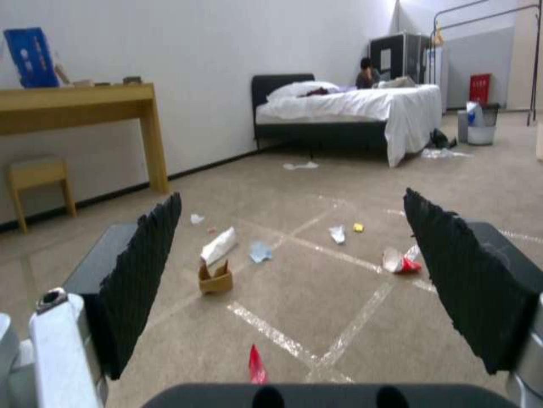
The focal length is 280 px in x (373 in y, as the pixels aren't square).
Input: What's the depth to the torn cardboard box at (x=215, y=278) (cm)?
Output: 113.5 centimeters
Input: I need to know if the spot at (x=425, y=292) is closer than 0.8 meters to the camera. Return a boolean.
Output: false
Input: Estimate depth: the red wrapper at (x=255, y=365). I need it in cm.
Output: 78.0 centimeters
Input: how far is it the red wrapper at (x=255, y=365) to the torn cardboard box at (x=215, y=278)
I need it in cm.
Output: 41.9 centimeters
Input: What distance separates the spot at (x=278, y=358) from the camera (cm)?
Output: 82.7 centimeters
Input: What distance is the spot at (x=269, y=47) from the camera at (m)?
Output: 3.911 meters
